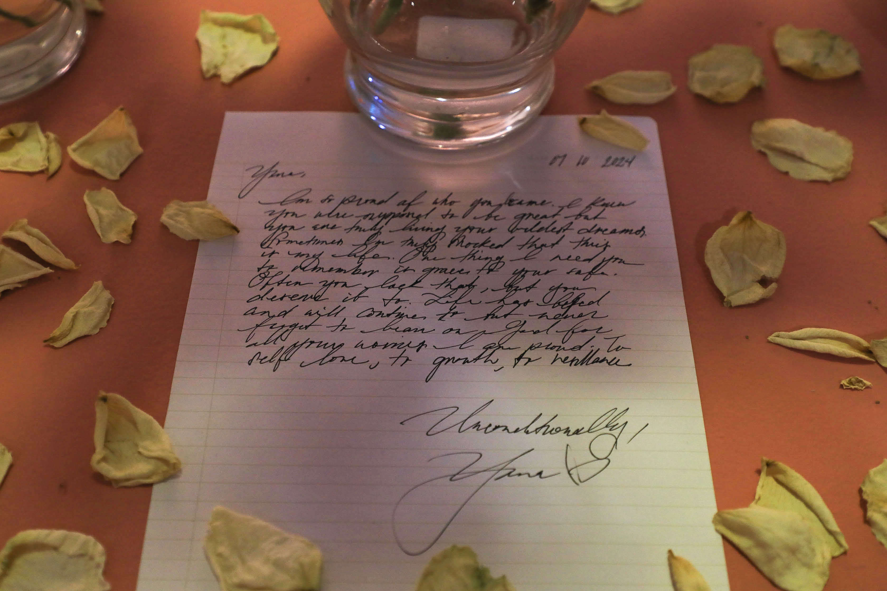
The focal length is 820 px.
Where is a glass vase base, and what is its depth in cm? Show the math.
Pixel: (446, 108)
Endpoints: (352, 101), (538, 113)
Apparent size = √((538 − 352)² + (113 − 101)²) = 186 px
True size ≈ 8.7 cm
Distance from the camera = focal length × true size ÷ apparent size = 820 × 8.7 ÷ 186 = 38.4 cm
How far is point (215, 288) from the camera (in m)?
0.349
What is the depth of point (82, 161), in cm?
37.4
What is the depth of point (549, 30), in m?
0.368
